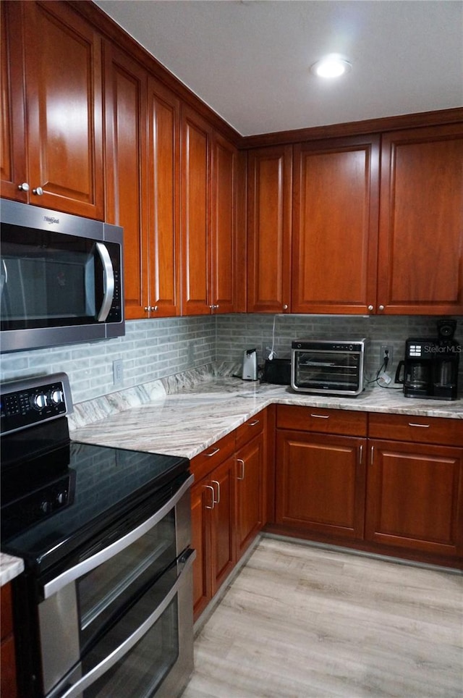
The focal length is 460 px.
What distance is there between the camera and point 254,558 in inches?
103

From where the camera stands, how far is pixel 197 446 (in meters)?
1.75

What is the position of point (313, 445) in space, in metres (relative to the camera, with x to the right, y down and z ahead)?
(0.48, 0.56, 2.66)

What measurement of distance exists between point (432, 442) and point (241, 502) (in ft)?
3.48

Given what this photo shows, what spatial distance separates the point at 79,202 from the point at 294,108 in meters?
1.44

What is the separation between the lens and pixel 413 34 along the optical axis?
1.70 m

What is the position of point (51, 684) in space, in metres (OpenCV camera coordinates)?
(-0.42, 0.79, 1.07)

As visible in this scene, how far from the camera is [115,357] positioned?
2.27 m

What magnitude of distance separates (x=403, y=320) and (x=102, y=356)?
190 cm

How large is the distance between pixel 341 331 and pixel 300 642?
183 centimetres

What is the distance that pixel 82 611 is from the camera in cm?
118

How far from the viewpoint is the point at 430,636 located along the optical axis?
2.01m

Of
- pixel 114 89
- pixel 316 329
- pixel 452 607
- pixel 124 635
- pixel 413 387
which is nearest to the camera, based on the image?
pixel 124 635

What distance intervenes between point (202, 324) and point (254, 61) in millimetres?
1697

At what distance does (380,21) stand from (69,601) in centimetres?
207

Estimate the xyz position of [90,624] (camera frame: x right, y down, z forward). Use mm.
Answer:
(-373, 729, 1209)

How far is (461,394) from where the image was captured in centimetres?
272

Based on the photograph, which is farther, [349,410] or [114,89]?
[349,410]

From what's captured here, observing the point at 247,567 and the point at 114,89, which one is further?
the point at 247,567

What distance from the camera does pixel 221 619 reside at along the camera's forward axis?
2115 millimetres

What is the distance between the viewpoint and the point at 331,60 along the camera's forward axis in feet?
6.19

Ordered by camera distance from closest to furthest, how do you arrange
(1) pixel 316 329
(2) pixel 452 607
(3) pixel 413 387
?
(2) pixel 452 607, (3) pixel 413 387, (1) pixel 316 329
